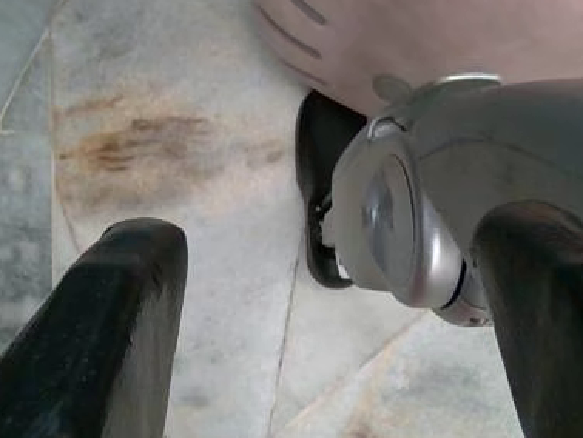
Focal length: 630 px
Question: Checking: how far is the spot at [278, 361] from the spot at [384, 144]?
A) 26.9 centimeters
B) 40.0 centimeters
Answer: B

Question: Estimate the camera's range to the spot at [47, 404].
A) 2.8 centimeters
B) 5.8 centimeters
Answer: B

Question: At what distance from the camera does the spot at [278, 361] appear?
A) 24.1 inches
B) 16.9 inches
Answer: A

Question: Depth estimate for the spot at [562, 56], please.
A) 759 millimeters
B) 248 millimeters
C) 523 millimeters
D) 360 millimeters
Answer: D

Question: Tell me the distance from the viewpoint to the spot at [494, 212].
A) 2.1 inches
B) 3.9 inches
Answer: B

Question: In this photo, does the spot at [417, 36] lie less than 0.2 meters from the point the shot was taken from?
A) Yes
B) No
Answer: B

